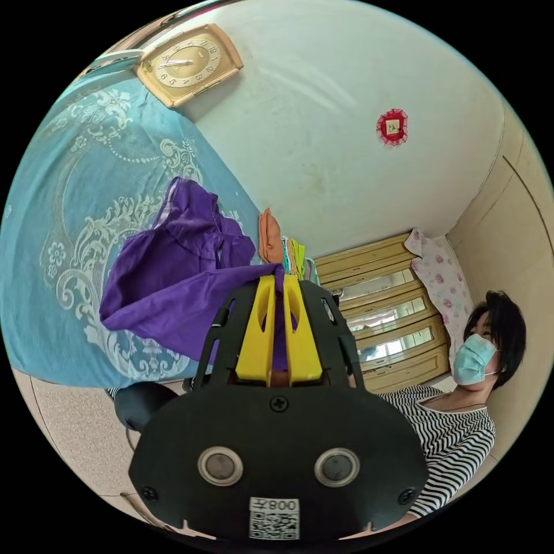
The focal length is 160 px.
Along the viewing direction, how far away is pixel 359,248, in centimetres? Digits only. 209.0
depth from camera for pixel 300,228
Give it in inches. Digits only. 64.3
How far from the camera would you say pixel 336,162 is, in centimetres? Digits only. 91.3
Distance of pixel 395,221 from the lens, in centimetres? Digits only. 164.7
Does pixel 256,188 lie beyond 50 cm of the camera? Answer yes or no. Yes.
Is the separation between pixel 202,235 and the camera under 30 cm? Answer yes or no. No.
